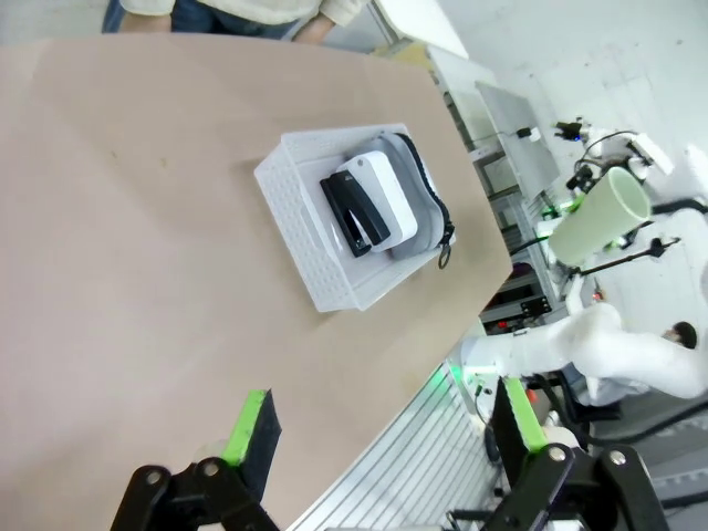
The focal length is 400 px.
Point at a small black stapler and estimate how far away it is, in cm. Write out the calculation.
Pixel: (350, 204)
Edges: (336, 172), (372, 243)
Span in the image = sqrt((372 - 336)^2 + (243 - 172)^2) = 80 px
True span ≈ 10.9 cm
Depth = focal length * true span / span in the image = 400 * 10.9 / 80 = 54.5 cm
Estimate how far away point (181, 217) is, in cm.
38.7
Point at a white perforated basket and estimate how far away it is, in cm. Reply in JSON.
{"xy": [343, 281], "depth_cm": 43.4}
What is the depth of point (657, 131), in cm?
196.0
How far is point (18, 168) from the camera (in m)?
0.263
